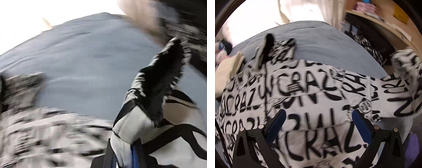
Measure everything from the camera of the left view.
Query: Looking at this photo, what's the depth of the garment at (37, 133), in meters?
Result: 0.403 m
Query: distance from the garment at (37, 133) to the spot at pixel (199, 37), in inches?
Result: 29.4 in
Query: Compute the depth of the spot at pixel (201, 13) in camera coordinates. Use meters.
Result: 0.583 m
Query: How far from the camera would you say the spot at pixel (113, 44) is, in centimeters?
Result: 65.7 cm
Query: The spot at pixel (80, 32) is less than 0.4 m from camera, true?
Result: no
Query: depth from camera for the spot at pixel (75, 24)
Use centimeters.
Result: 103.8 cm
